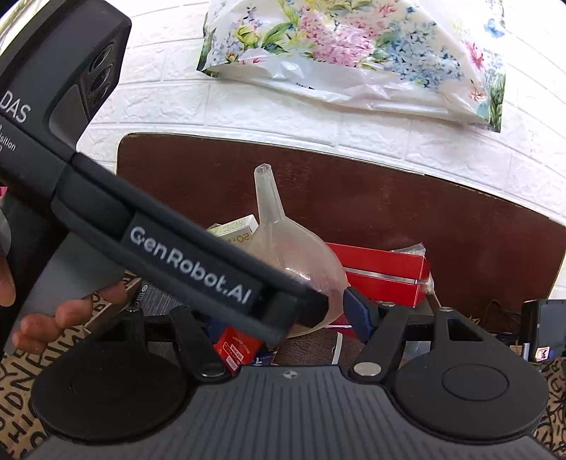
Between the spot at (369, 121) and the spot at (361, 285), the nearer to the camera turns out to be the spot at (361, 285).
Between the spot at (393, 93) and the spot at (270, 426), the nearer to the camera turns out to be the spot at (270, 426).
Between the spot at (225, 119) and the spot at (241, 73), the nearer to the camera turns out to be the spot at (241, 73).
The camera is separated from the spot at (196, 394) by 48 millimeters.
The estimated distance from the spot at (393, 93) to the spot at (369, 121) is 57 millimeters.
distance from the spot at (241, 73) to the spot at (270, 426) is roughly 405 millimeters
The spot at (225, 119) and the spot at (361, 285) sit about 333 millimeters from each other.
